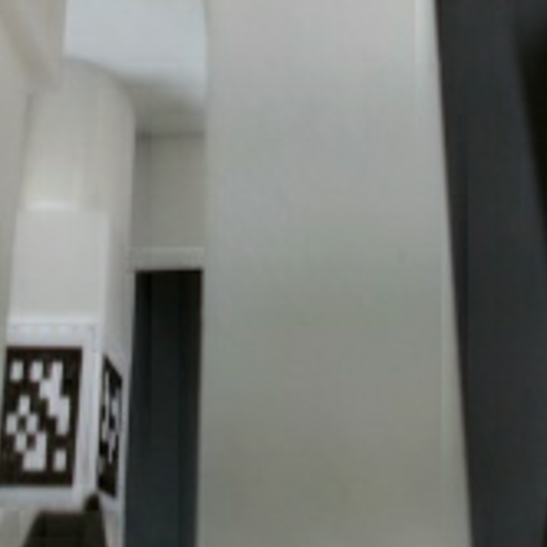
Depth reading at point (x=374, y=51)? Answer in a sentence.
The depth is 65 millimetres.
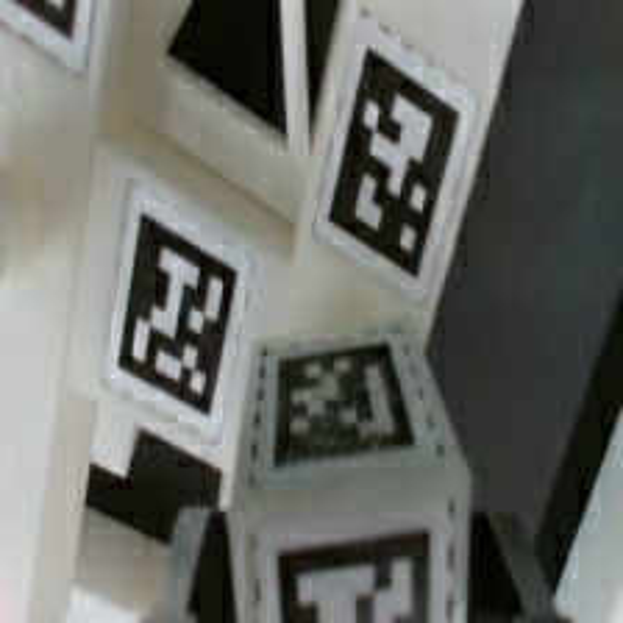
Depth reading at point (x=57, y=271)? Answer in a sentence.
The depth is 93 millimetres.
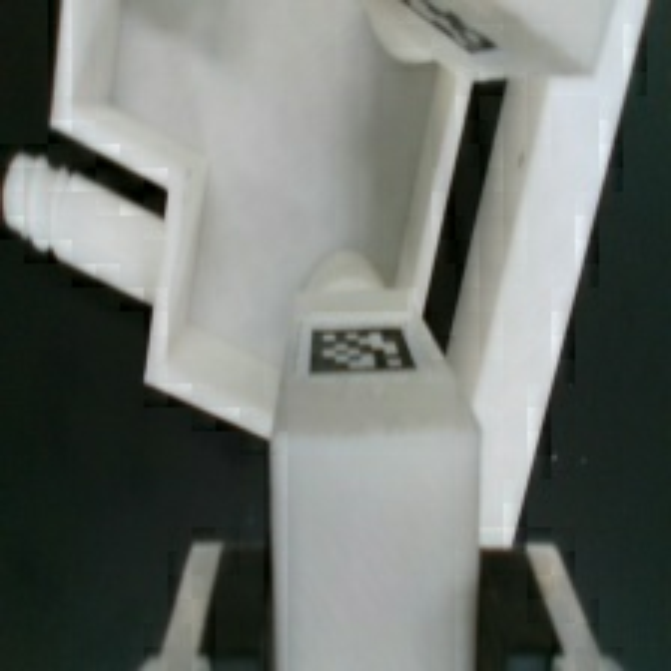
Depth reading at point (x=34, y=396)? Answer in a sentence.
The depth is 160 millimetres.
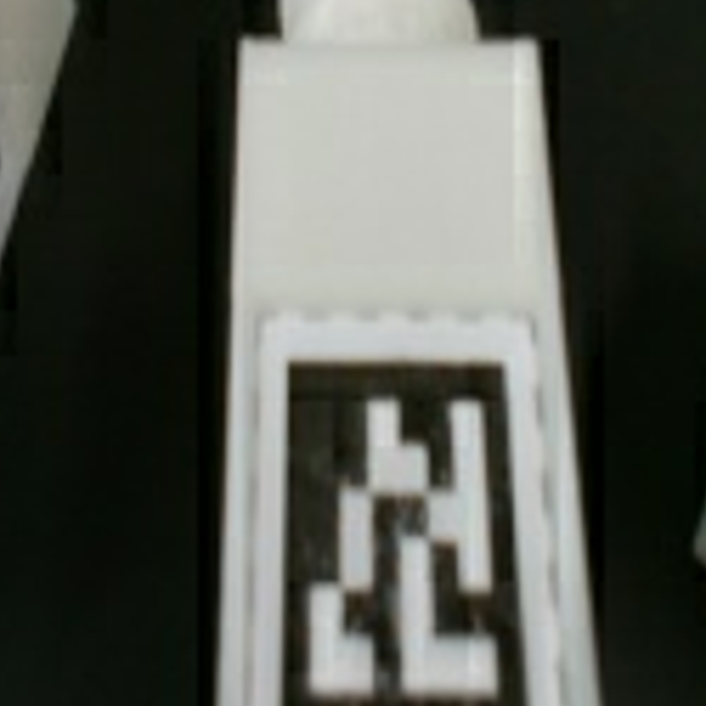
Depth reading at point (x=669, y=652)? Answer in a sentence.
The depth is 107 millimetres.
